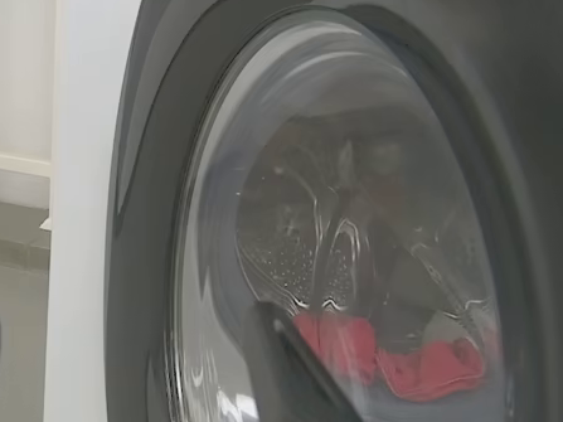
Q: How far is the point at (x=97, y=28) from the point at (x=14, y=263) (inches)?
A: 38.9 inches.
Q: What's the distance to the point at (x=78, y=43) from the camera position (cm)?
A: 45.4 centimeters.
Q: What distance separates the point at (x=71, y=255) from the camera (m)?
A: 0.507 meters.
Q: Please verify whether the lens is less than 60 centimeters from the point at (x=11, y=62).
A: No.
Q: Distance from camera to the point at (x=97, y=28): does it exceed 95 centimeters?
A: No.
